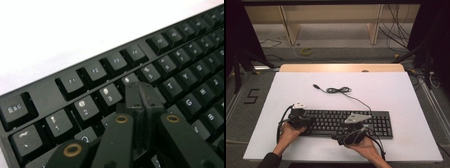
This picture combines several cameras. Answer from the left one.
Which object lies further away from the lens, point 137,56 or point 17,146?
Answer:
Point 137,56
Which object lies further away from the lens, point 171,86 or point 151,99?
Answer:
Point 171,86
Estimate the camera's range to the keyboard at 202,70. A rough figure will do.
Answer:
0.13 m
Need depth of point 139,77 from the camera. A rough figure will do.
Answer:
0.12 m
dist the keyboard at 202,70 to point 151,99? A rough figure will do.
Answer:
0.08 m
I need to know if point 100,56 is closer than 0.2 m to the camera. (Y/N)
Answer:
Y
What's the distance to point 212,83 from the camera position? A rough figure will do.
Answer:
0.12 m
